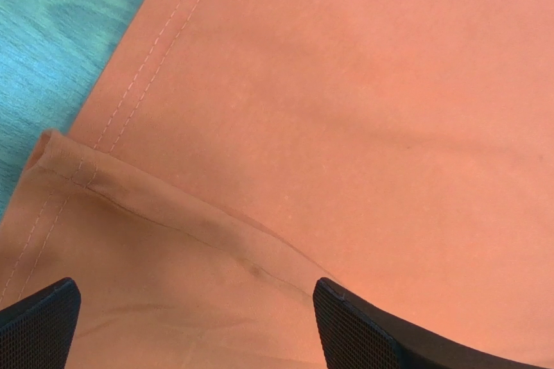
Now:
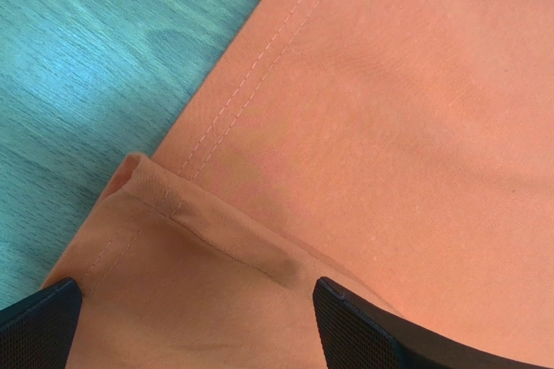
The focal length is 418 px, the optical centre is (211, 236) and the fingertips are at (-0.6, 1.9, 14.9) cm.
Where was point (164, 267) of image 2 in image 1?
[92, 236]
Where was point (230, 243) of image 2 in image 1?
[149, 208]
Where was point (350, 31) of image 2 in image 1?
[244, 7]
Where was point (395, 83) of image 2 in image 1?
[291, 53]
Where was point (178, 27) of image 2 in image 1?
[77, 1]
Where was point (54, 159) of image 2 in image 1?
out of view
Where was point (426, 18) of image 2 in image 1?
out of view
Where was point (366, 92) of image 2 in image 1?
[265, 63]
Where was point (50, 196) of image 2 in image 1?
out of view
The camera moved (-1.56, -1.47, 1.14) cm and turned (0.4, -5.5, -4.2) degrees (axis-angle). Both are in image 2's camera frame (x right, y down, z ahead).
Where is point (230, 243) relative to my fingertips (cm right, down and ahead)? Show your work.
Same point in image 1: (149, 208)
Lens distortion: small
Corrected for the turn = (149, 208) rotated by (-0.4, 5.5, 4.2) degrees = (192, 208)
Parallax in x = 192 - 230 = -38 px
Pixels from centre = 192 - 211 = -19 px
Depth = (focal length * move right - pixels from centre * move ahead) / parallax = (418 * (-1.56) - (-19) * 1.14) / (-38) = (-652.08 - (-21.66)) / (-38) = -630.42 / (-38) = 16.6 cm
Right of the camera = (x - centre x) * depth / focal length = (230 - 211) * 16.6 / 418 = 0.8 cm
Down from the camera = (y - centre y) * depth / focal length = (243 - 236) * 16.6 / 418 = 0.3 cm
Offset = (right, down, depth) - fingertips = (0.8, 0.3, 16.6) - (-0.6, 1.9, 14.9) = (1.4, -1.6, 1.7) cm
Between the fingers? no
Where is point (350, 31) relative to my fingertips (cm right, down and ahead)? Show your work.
Same point in image 1: (244, 7)
Lens distortion: small
Corrected for the turn = (244, 7) rotated by (-0.4, 5.5, 4.2) degrees = (301, 12)
Parallax in x = 301 - 350 = -49 px
Pixels from centre = 301 - 211 = 90 px
Depth = (focal length * move right - pixels from centre * move ahead) / parallax = (418 * (-1.56) - 90 * 1.14) / (-49) = (-652.08 - 102.6) / (-49) = -754.68 / (-49) = 15.4 cm
Right of the camera = (x - centre x) * depth / focal length = (350 - 211) * 15.4 / 418 = 5.1 cm
Down from the camera = (y - centre y) * depth / focal length = (31 - 236) * 15.4 / 418 = -7.6 cm
Offset = (right, down, depth) - fingertips = (5.1, -7.6, 15.4) - (-0.6, 1.9, 14.9) = (5.7, -9.5, 0.5) cm
Between the fingers? no
